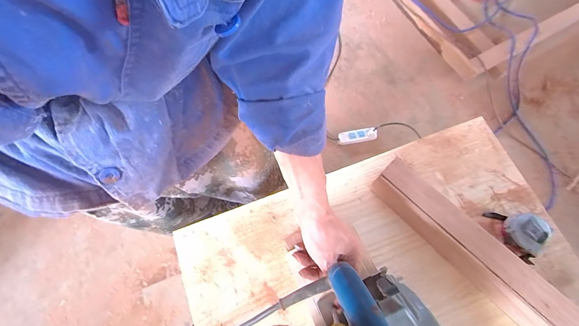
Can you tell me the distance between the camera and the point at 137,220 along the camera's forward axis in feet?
1.625

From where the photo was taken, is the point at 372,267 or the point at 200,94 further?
the point at 372,267

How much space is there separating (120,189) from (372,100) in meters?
1.277

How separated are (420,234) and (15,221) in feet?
5.216

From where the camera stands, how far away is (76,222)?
4.045 feet

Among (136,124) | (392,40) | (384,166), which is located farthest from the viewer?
(392,40)

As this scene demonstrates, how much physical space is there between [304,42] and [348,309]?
0.258 metres

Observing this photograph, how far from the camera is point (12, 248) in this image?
1176 millimetres

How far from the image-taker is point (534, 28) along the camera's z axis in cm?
129.9

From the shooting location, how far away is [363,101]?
138.3 cm

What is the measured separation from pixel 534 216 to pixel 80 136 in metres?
0.652

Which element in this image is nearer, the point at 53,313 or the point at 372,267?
the point at 372,267

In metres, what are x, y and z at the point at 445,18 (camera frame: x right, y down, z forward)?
(0.817, -0.755, 1.481)

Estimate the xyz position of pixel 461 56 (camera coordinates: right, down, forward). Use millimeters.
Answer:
(808, -499, 1328)

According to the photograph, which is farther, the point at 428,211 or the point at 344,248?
the point at 428,211

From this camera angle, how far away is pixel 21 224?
1215 millimetres

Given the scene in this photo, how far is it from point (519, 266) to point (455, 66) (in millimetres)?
1228

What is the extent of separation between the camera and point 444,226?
43.0cm

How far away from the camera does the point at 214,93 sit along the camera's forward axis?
34.5cm

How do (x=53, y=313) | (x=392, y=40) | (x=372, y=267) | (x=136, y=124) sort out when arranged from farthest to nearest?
(x=392, y=40), (x=53, y=313), (x=372, y=267), (x=136, y=124)

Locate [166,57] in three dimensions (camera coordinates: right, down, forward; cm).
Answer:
(-8.0, -6.8, 18.3)

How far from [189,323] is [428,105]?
1401 millimetres

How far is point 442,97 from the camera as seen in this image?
138.7cm
